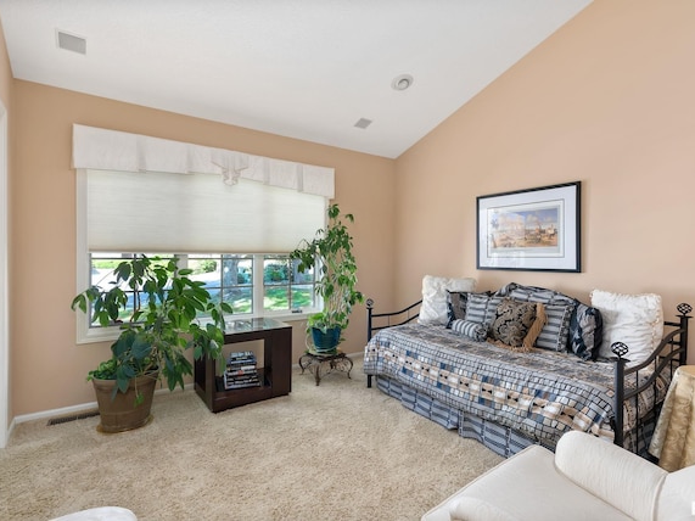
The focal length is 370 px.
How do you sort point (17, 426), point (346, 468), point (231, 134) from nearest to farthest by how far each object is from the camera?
point (346, 468)
point (17, 426)
point (231, 134)

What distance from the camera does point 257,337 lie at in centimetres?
322

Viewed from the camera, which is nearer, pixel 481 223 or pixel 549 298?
pixel 549 298

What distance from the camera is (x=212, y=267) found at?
3.62m

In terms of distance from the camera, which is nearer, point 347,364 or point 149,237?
point 149,237

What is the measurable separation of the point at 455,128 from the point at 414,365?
259 centimetres

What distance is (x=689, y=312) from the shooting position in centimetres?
238

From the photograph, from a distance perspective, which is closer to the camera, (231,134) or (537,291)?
(537,291)

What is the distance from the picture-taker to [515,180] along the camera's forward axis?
3395mm

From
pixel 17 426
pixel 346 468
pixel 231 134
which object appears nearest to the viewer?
pixel 346 468

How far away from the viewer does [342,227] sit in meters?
4.17

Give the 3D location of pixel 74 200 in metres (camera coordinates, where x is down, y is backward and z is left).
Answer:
(-0.47, -2.97, 2.13)

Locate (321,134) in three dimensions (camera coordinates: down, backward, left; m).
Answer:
(-1.38, -4.03, 0.27)

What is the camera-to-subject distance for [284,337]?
330cm

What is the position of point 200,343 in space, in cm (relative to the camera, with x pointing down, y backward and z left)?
(64, -285, 112)

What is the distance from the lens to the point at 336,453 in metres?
2.35

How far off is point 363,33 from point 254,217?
1903mm

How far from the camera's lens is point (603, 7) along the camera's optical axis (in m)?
2.77

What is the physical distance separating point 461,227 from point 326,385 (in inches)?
84.4

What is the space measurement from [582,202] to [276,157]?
113 inches

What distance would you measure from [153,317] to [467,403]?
2.30 meters

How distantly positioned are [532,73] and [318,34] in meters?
1.95

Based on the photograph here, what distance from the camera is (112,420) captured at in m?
2.63
